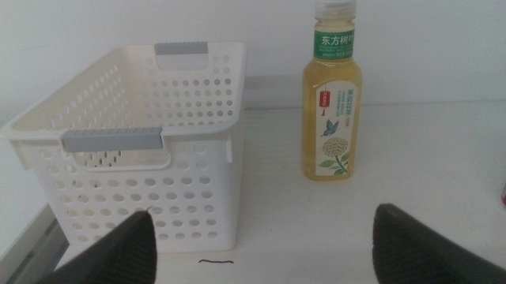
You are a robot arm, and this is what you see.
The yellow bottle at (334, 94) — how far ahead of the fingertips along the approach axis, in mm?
266 millimetres
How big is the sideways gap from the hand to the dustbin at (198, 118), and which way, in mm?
85 millimetres left
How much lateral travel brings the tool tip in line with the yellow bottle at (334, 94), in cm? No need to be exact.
8 centimetres right
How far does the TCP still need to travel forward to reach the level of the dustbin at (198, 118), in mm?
412 millimetres
